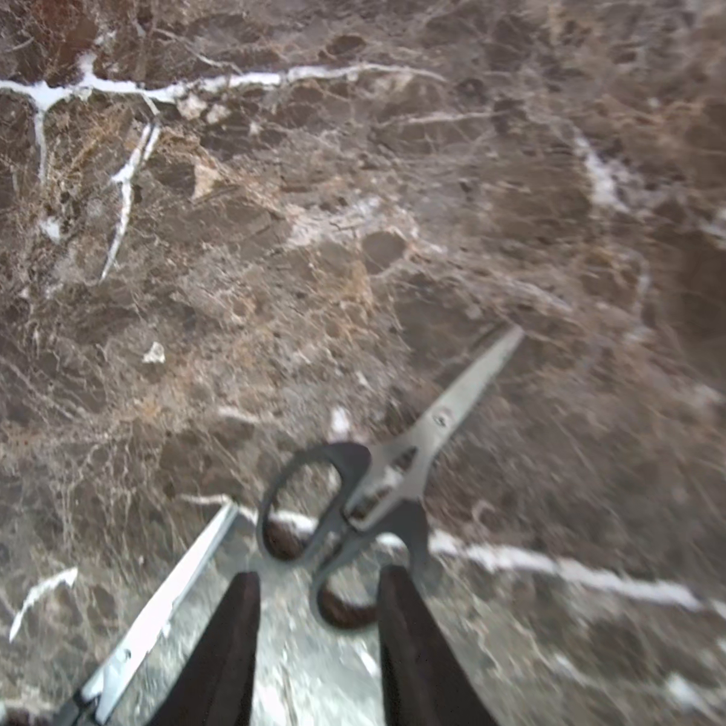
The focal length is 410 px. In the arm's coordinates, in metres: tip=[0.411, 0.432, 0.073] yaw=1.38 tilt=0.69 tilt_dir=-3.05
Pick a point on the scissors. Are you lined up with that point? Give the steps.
Scissors: pixel (360, 462)
Spot straight below the gripper: (344, 545)
Offset right in the image ≈ 0.007 m
Offset up in the image ≈ 0.027 m
Image right, in the arm's axes = (cos(yaw), sin(yaw)) = (cos(1.38), sin(1.38)) = (0.190, 0.982)
Image up, in the arm's axes = (-sin(yaw), cos(yaw)) = (-0.982, 0.190)
Move = offset right * image right + offset up * image up = 0.007 * (0.190, 0.982) + 0.027 * (-0.982, 0.190) = (-0.025, 0.012) m
Goal = tip + move = (0.411, 0.432) + (-0.025, 0.012) = (0.386, 0.444) m
Distance to move = sqrt((-0.025)^2 + 0.012^2) = 0.028 m
Lined up (within 0.02 m)? 0.028 >= 0.02, so no
